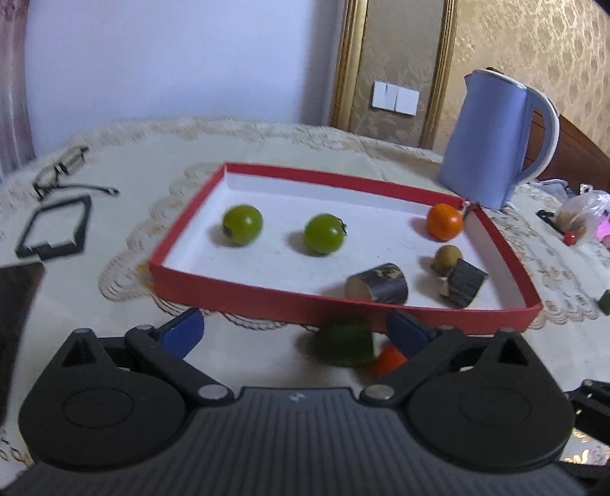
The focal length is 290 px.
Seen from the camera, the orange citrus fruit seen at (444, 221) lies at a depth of 276 mm.
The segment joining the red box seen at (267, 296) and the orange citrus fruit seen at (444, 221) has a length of 215 mm.
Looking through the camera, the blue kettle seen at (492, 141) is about 357 mm away.
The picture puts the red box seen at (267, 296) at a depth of 166 mm.
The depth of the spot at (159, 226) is 257 mm.
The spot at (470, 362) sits 77 mm from the camera.
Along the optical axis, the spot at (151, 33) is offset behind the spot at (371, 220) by 355 mm.
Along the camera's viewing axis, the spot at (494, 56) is 768 mm out.
